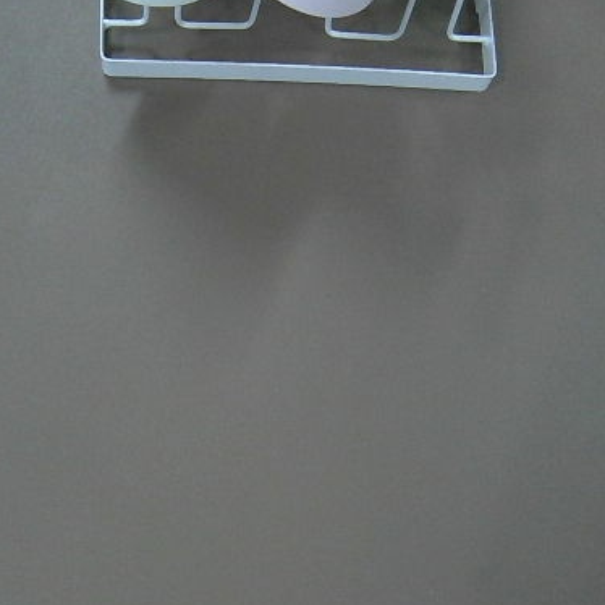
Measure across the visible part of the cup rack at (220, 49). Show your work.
Real span ≈ 23.0 cm
Edge pixels: (101, 36), (494, 36)
Apparent span = 494 - 101 = 393 px
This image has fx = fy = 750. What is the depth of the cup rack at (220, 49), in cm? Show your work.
Depth = focal length * real span / apparent span = 750 * 23.0 / 393 = 43.9 cm
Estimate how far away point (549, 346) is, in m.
0.414
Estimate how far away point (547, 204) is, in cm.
43.4
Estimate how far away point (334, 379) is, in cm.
39.8
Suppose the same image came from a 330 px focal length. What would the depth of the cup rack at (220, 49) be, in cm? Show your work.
Depth = focal length * real span / apparent span = 330 * 23.0 / 393 = 19.3 cm
